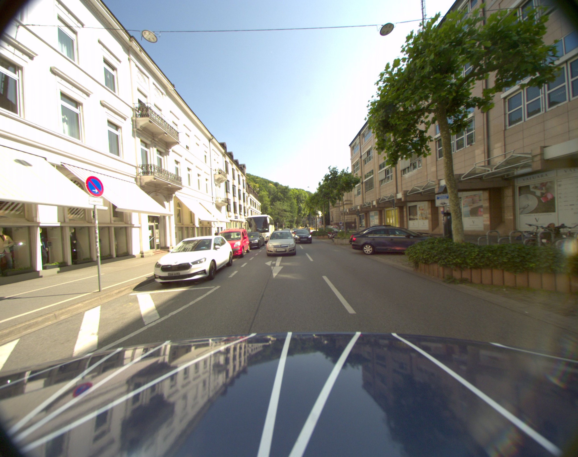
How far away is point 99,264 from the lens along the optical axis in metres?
10.8

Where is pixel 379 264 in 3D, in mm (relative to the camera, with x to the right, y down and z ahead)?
(4002, 1498, 9098)

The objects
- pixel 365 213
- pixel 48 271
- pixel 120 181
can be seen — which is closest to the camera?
pixel 48 271

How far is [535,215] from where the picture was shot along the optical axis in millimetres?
11111

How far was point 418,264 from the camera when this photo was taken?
6.38 metres

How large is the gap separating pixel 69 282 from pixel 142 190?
807 cm

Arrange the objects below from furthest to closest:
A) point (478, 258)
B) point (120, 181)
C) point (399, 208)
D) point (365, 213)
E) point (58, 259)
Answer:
point (365, 213) > point (399, 208) > point (120, 181) > point (58, 259) > point (478, 258)

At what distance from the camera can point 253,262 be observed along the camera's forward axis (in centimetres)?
1062

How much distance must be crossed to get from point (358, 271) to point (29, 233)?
13.1 meters

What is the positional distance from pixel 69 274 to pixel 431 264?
14.7 m

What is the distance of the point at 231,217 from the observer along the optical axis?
36089 millimetres

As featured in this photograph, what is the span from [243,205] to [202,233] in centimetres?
2337

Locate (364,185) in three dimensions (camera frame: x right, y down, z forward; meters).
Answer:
(12.33, -7.51, 33.68)

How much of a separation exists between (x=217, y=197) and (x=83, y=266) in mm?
21110

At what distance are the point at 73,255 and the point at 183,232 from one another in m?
9.90

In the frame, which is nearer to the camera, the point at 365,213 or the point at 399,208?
the point at 399,208

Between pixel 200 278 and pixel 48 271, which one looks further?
pixel 48 271

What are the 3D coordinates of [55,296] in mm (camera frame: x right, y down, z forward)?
(-6946, 1945, 6012)

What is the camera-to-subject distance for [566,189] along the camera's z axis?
9.76 metres

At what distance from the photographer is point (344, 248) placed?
1624cm

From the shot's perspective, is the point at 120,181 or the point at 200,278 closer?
the point at 200,278

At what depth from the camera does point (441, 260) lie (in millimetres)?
5596

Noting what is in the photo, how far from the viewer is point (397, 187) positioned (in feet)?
77.4
